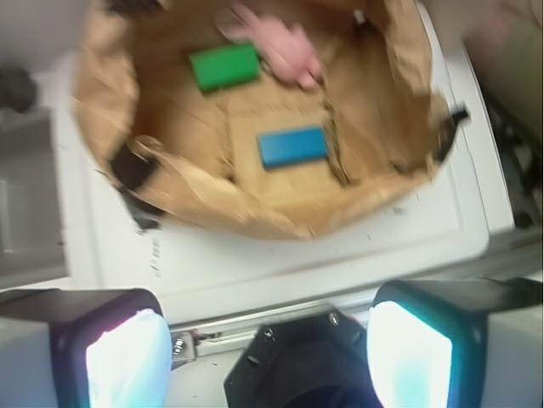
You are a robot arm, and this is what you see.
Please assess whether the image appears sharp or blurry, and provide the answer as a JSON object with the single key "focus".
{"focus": "blurry"}

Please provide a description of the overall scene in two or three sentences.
The photograph looks down on an open brown paper bag or paper-lined container resting on a white surface. Inside it are a green block, a blue block and a pink object that resembles a soft toy. Parts of the gripper, including two brightly glowing pads, are visible along the lower edge.

Is the spot at 315,190 less than 40 cm away from where the picture was taken? Format: JSON
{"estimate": true}

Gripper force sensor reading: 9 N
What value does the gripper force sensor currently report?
9 N.

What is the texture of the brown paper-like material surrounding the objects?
Wrinkled and creased.

What is the depth value of the point at 280,271? (in centimetres) Format: JSON
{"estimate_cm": 26.6}

